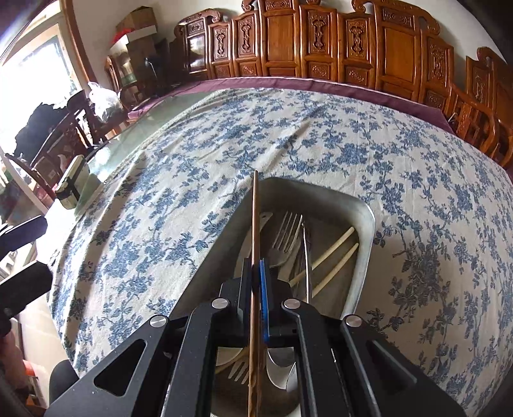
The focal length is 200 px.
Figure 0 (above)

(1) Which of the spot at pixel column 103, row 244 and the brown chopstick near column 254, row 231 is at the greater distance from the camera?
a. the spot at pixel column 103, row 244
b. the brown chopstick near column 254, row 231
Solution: a.
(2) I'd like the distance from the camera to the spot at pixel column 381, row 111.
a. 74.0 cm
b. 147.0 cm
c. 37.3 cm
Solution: c.
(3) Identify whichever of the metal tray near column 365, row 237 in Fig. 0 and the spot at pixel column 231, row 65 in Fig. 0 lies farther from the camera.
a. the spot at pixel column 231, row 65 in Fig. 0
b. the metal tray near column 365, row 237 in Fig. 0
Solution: a.
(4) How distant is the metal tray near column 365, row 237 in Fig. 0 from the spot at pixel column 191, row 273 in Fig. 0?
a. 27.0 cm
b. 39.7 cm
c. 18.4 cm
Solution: c.
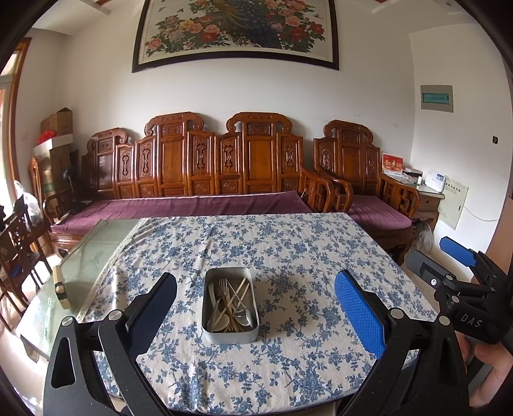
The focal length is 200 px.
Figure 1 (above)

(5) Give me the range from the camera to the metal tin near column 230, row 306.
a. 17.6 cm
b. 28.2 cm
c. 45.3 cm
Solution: c.
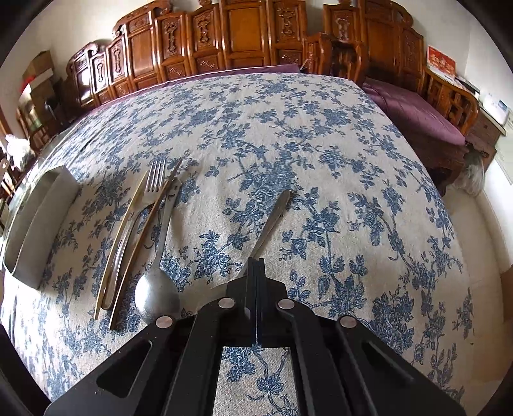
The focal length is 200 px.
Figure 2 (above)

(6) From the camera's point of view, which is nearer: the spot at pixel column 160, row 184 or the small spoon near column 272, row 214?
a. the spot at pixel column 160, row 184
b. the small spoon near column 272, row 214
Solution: b.
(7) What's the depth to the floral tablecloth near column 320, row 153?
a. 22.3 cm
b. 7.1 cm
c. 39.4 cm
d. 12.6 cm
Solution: a.
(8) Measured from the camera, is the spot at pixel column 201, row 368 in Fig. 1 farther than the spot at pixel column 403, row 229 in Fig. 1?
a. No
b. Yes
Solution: a.
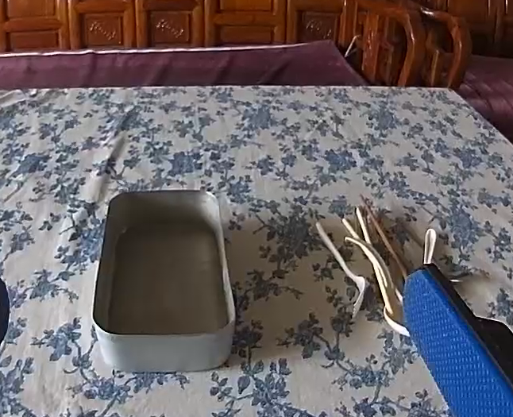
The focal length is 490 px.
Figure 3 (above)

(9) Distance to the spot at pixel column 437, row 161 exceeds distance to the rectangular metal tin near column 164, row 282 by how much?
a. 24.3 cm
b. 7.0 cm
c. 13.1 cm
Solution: a.
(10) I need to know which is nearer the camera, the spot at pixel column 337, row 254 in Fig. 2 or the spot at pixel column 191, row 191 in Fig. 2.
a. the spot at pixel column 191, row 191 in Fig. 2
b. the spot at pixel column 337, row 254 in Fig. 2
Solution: b.
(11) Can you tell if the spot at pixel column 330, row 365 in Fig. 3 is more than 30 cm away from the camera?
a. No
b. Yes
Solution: b.
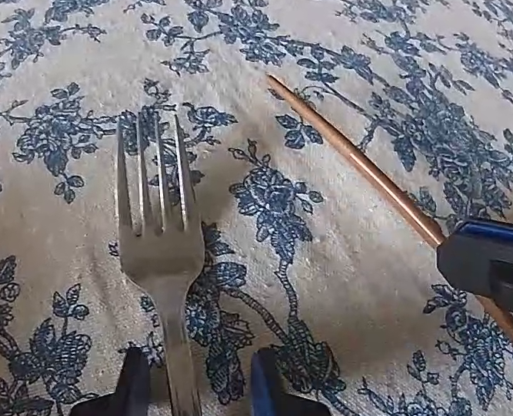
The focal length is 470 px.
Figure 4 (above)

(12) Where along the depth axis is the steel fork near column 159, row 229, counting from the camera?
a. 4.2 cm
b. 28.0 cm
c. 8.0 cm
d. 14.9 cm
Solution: d.
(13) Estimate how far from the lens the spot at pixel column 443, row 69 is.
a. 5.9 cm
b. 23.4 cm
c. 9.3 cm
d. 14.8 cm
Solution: b.
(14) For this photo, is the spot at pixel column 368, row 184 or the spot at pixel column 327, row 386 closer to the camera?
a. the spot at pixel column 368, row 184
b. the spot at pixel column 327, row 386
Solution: b.
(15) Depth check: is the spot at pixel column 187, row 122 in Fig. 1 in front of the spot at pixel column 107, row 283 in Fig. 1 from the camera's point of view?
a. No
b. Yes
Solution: a.
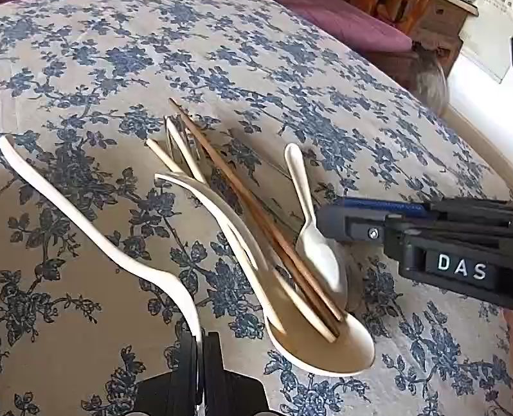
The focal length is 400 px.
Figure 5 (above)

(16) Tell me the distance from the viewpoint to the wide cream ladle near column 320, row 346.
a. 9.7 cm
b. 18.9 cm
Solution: b.
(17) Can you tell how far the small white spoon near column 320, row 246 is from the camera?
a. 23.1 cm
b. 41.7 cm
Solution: a.
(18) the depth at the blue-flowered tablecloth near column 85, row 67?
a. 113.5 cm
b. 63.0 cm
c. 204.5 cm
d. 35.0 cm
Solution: d.
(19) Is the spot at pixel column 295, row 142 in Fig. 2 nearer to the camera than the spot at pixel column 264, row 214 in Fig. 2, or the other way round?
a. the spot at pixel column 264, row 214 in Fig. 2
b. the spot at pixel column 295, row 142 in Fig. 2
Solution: a.
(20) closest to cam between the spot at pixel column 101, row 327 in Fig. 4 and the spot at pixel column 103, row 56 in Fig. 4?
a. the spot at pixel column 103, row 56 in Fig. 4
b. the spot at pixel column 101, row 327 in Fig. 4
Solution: b.
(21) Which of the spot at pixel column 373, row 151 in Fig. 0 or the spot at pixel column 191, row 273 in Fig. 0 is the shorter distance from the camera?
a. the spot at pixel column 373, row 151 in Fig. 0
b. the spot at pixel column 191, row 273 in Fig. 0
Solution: b.
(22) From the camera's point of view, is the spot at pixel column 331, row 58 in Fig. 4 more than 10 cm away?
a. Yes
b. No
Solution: a.
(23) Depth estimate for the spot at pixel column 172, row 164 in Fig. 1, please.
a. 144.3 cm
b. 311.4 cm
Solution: a.
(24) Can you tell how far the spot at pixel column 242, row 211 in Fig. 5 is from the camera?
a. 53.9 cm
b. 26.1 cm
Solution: b.
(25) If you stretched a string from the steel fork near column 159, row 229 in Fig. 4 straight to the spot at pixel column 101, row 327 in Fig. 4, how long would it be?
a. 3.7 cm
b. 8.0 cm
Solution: a.
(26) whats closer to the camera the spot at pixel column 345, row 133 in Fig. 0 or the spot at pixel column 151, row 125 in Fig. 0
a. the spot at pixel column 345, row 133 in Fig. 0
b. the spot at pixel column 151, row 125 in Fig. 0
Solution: a.
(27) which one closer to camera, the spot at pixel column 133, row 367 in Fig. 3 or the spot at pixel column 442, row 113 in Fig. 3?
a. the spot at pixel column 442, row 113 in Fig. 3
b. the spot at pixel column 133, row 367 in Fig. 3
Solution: b.
